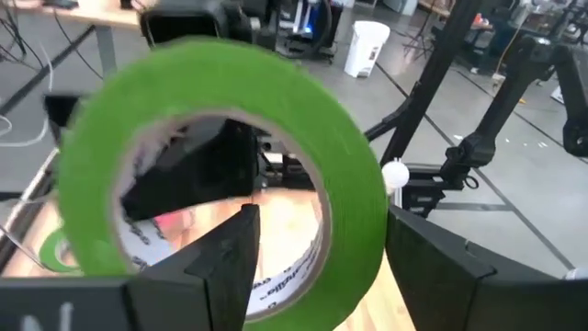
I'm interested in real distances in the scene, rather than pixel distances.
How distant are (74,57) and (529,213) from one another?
4.143 metres

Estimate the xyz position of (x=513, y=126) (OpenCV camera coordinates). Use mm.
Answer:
(2735, -530, 3718)

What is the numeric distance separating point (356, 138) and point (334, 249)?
4.0cm

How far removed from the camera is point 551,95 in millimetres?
4973

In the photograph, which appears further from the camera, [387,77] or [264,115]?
[387,77]

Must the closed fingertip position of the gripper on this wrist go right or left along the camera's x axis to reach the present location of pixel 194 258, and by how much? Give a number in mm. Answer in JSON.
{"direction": "left", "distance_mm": 33}

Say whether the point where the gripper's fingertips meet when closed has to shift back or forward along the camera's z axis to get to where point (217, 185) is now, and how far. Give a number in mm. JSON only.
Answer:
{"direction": "forward", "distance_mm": 54}

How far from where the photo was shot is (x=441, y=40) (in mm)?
563

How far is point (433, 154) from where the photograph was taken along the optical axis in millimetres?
2792

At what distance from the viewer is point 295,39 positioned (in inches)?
154.00

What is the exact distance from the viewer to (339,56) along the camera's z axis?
165.15 inches

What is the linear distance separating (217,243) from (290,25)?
3.586m

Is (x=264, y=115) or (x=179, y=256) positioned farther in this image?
(x=264, y=115)

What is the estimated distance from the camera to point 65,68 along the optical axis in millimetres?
2515

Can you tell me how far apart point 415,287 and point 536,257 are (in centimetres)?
252.6

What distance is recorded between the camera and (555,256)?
2038 mm

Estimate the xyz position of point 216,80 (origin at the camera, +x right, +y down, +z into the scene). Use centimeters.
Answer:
(-2.4, -2.7, 9.1)

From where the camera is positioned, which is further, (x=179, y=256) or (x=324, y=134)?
(x=324, y=134)

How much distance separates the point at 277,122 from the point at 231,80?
1.9 cm

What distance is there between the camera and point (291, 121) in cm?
9.3

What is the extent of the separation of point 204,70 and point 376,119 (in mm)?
3053

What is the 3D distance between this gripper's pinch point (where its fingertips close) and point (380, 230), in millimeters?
20

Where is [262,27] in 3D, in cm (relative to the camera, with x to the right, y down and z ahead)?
(-2.7, -11.0, 23.2)

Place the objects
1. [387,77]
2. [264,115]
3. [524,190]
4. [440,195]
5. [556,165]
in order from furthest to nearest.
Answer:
[387,77], [556,165], [524,190], [440,195], [264,115]

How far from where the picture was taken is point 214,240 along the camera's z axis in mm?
76

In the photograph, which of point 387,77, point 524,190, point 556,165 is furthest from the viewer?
point 387,77

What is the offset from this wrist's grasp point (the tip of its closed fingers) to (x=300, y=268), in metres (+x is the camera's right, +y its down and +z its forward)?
(-0.008, 0.022, 0.012)
